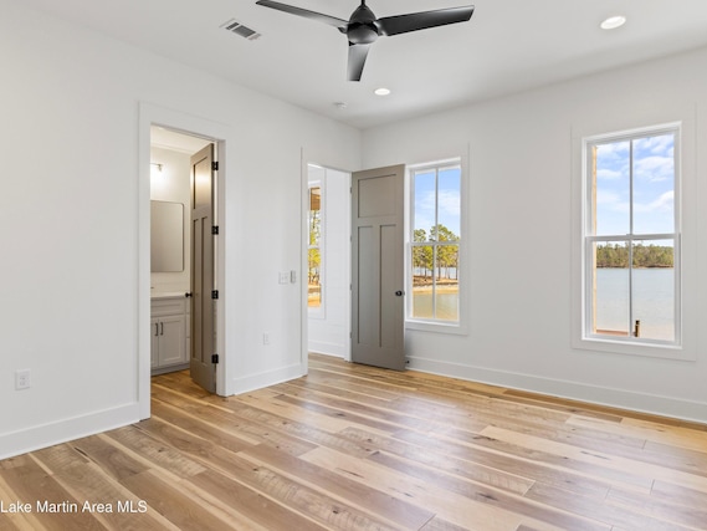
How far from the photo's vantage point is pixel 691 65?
11.9 ft

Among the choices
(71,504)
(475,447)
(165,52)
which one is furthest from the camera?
(165,52)

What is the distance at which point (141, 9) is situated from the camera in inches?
118

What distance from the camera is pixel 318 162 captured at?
16.8 ft

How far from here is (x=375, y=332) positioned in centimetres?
543

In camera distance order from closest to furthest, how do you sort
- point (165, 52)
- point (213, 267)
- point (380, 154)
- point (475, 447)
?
point (475, 447)
point (165, 52)
point (213, 267)
point (380, 154)

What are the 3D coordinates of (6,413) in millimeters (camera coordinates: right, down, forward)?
(-2217, 945, 2851)

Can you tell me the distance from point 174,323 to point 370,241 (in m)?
2.49

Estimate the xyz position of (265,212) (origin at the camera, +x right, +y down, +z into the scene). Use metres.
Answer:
(-0.89, -0.54, 4.54)

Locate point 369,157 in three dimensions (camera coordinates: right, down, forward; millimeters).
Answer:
(203, -1366, 5695)

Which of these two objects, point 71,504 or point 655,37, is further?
point 655,37

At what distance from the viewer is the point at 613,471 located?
2705mm

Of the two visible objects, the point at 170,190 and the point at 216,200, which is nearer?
the point at 216,200

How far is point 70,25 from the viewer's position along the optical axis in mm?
3145

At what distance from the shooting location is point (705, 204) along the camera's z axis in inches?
141

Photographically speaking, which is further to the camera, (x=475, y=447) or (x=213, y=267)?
(x=213, y=267)

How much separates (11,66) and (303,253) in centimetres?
288

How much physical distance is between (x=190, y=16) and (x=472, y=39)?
2.04m

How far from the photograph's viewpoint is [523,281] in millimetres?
4475

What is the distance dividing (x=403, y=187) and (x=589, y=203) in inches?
75.8

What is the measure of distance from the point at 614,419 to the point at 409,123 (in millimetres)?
3638

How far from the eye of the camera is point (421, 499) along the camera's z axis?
2376mm

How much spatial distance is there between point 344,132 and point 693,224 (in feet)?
11.9
